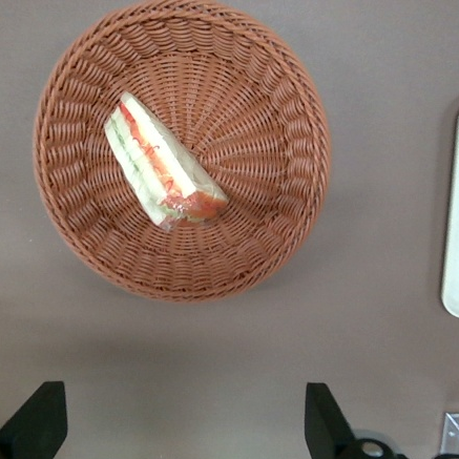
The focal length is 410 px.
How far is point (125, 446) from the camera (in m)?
0.58
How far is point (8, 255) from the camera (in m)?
0.49
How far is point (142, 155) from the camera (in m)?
0.36
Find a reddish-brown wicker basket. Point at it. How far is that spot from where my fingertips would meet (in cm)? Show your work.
Where the fingertips would meet: pixel (189, 388), depth ≈ 16.3 cm
Reddish-brown wicker basket: pixel (248, 85), depth ≈ 41.2 cm
Ahead = object depth - fingertip depth = 41.2 - 16.3 = 24.9 cm
Right of the fingertips ≈ 4.2 cm
Down from the fingertips ≈ -22.7 cm
Distance = √(ahead² + right² + down²) = √(24.9² + 4.2² + (-22.7)²) = 34.0 cm
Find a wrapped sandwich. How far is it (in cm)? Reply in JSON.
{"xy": [162, 160], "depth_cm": 35.2}
